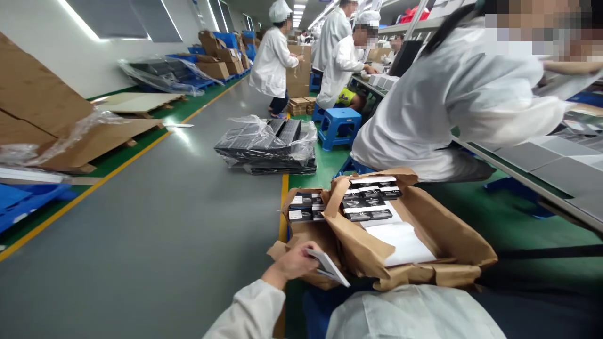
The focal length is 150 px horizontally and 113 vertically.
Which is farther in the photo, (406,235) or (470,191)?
(470,191)

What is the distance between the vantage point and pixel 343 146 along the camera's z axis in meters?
1.81

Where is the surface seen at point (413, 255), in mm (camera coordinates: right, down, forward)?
(343, 374, 466)

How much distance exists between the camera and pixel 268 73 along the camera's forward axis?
5.359ft

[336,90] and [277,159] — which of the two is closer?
[277,159]

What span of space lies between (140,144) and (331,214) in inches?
99.10

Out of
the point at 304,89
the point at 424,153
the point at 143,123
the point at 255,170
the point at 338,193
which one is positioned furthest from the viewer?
the point at 304,89

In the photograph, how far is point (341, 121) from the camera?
53.76 inches

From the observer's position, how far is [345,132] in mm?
1787

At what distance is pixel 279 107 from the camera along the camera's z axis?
1.98m

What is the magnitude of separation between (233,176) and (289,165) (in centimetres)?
49.4

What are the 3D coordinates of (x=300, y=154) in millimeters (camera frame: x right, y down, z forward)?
(-38, -110, 961)

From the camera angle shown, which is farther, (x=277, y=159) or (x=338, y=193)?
(x=277, y=159)

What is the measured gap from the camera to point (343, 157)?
1655 mm

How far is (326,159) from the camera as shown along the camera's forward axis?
4.922 feet

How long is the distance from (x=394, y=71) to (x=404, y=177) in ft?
4.58

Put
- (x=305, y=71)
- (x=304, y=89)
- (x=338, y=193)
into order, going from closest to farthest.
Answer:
(x=338, y=193), (x=305, y=71), (x=304, y=89)

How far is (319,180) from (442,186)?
61.77 inches

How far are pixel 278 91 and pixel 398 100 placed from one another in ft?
5.51

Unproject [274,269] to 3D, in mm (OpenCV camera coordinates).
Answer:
(-74, 318, 344)

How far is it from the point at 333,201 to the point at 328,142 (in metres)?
1.19

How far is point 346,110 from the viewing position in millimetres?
1428

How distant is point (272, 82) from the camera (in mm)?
1704
